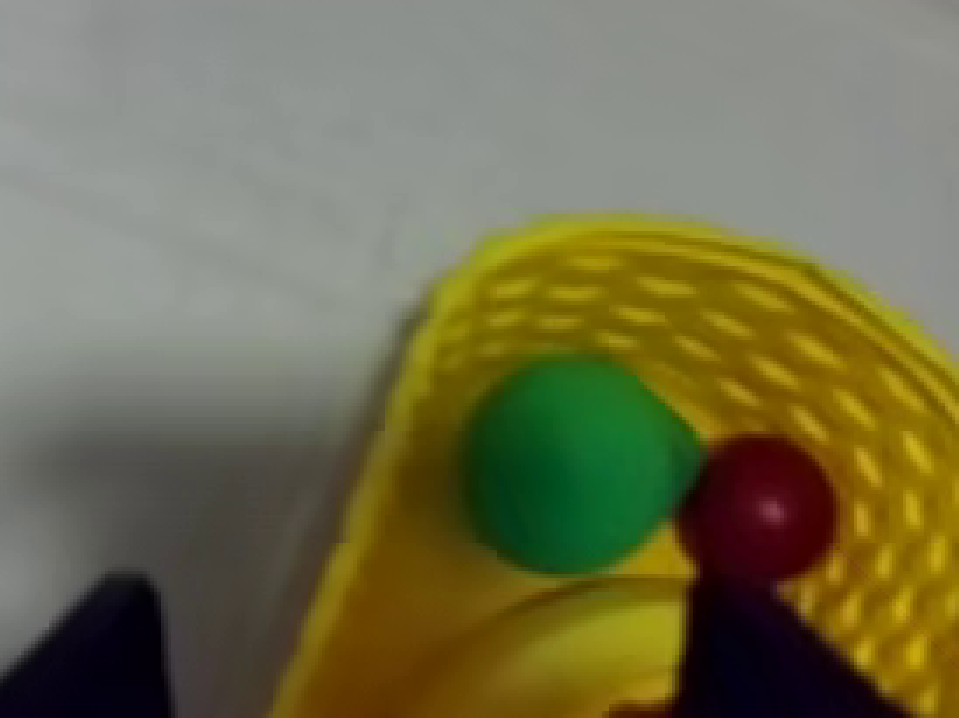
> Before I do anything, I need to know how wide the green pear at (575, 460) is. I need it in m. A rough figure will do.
roughly 0.06 metres
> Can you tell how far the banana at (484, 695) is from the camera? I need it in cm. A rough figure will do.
roughly 39 centimetres
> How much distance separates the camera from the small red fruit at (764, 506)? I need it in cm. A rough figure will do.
roughly 39 centimetres
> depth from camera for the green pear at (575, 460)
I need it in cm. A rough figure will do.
roughly 37 centimetres
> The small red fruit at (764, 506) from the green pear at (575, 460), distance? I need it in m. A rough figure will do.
roughly 0.06 metres
